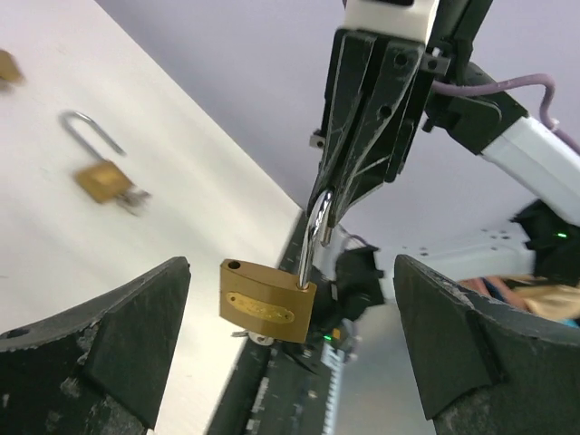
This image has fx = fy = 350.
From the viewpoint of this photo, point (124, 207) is 44 cm away.
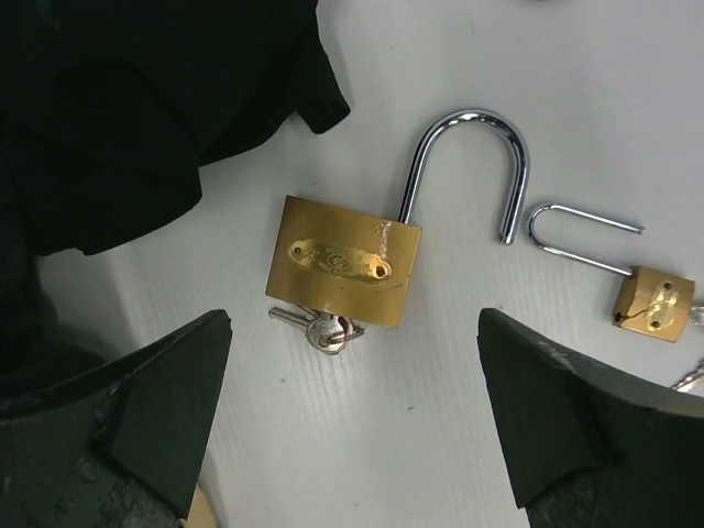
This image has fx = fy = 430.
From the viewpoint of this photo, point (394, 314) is 20 cm away.
